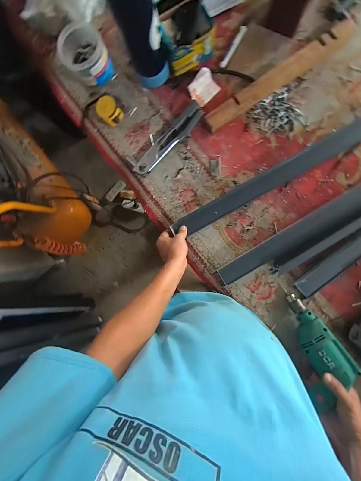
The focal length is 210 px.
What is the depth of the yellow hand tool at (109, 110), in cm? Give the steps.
Edge pixels: (98, 98), (119, 121)
Actual size parallel to the image plane: about 8.7 cm
Apparent size = sqrt((119 - 98)^2 + (121 - 98)^2) = 31 px
Depth = focal length * actual size / apparent size = 210 * 8.7 / 31 = 58.9 cm
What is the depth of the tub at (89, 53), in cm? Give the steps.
Edge pixels: (86, 23), (86, 85)
Actual size parallel to the image plane: about 17.7 cm
Apparent size = 85 - 23 = 62 px
Depth = focal length * actual size / apparent size = 210 * 17.7 / 62 = 60.0 cm
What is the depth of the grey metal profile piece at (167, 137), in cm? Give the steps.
Edge pixels: (201, 108), (137, 173)
Actual size parallel to the image plane: about 25.5 cm
Apparent size = sqrt((201 - 137)^2 + (173 - 108)^2) = 91 px
Depth = focal length * actual size / apparent size = 210 * 25.5 / 91 = 58.8 cm
